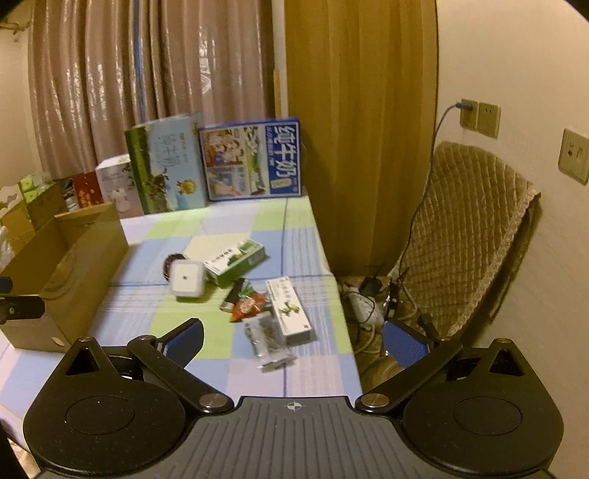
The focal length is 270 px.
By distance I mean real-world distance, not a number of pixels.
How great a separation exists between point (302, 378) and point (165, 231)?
533 millimetres

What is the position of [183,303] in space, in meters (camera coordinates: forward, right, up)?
(0.450, -0.192, -0.085)

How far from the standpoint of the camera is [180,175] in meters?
0.704

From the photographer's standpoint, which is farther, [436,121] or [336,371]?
[436,121]

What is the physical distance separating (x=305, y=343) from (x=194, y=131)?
598 millimetres

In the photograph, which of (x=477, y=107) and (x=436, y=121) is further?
(x=436, y=121)

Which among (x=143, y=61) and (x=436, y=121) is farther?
(x=143, y=61)

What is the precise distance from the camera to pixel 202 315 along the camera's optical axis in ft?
1.400

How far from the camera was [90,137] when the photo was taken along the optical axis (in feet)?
4.355

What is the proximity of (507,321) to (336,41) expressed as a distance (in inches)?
35.94

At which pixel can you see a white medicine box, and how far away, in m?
(291, 311), 0.393 m

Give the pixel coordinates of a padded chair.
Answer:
(468, 236)

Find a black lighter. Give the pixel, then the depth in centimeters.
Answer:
[233, 295], 45.7 centimeters

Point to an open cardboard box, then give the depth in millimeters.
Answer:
(70,265), 354 millimeters

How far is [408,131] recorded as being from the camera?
2.626 feet

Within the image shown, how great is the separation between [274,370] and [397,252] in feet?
2.861

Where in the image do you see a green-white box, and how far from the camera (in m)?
[236,262], 0.493 m

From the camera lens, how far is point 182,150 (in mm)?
662

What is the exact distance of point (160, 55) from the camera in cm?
116.0

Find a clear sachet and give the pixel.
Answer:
(269,343)

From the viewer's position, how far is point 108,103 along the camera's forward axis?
125.8 centimetres

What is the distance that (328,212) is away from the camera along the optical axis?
94.1 centimetres

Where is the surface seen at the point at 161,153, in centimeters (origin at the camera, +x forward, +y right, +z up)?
(65.6, -36.3, 27.8)
